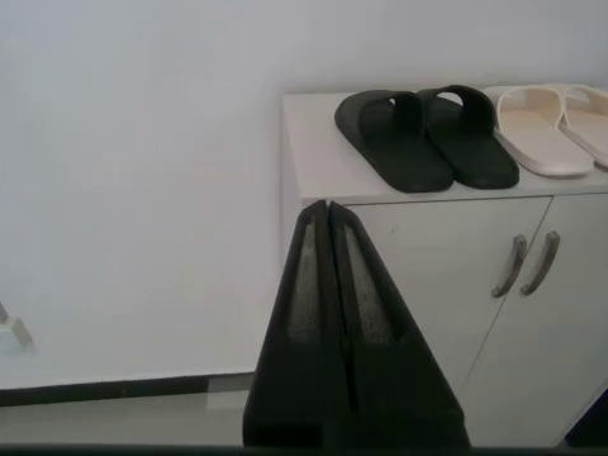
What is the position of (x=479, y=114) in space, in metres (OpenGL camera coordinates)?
(0.179, 0.116, -0.425)

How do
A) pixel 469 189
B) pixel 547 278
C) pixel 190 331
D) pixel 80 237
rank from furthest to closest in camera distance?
1. pixel 190 331
2. pixel 80 237
3. pixel 547 278
4. pixel 469 189

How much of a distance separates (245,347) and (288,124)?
21.85 inches

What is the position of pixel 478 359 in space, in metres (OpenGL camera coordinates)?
(0.224, -0.169, -0.531)

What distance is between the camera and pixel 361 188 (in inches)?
13.56

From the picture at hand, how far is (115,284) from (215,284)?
17.2cm

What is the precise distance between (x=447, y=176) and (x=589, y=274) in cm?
23.3

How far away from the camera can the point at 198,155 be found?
0.586 m

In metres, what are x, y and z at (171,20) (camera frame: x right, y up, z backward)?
(-0.157, 0.246, -0.484)

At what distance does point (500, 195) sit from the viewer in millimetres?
361

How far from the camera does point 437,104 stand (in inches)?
17.88

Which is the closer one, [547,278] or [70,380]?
[547,278]

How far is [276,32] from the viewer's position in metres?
0.508

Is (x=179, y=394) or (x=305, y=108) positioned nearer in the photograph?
(x=305, y=108)

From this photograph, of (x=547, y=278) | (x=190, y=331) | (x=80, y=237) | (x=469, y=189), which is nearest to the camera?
(x=469, y=189)

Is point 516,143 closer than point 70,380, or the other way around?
point 516,143

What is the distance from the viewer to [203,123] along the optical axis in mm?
561

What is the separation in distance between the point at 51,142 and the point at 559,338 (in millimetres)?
716

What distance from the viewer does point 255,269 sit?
0.726 m

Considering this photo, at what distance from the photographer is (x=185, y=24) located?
489mm

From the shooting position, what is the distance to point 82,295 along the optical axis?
71.3 centimetres

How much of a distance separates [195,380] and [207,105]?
0.612 meters

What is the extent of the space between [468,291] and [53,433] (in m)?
0.884
